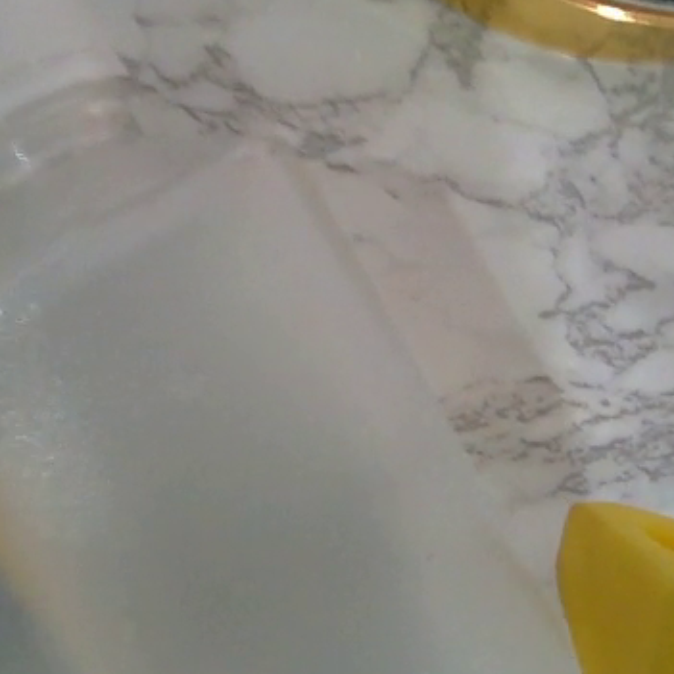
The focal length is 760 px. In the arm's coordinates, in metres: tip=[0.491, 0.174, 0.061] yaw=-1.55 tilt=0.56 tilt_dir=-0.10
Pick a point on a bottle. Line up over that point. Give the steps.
Bottle: pixel (212, 473)
Where the gripper would land: (248, 478)
Offset right in the picture ~ -0.007 m
Offset up in the picture ~ 0.001 m
Picture right, in the arm's axes = (cos(yaw), sin(yaw)) = (cos(-1.55), sin(-1.55)) = (0.021, -1.000)
Picture up, in the arm's axes = (-sin(yaw), cos(yaw)) = (1.000, 0.021)
Move = offset right * picture right + offset up * picture up = -0.007 * (0.021, -1.000) + 0.001 * (1.000, 0.021) = (0.001, 0.007) m
Goal = tip + move = (0.491, 0.174) + (0.001, 0.007) = (0.492, 0.181) m
Distance to move = sqrt(0.001**2 + 0.007**2) = 0.007 m
Lined up already (within 0.02 m)? 0.007 < 0.02, so yes
